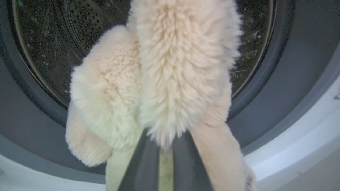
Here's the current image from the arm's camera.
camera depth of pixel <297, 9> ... 129 millimeters.
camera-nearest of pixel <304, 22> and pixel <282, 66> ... Pixel <304, 22>.
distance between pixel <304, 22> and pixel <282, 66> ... 53 millimeters.
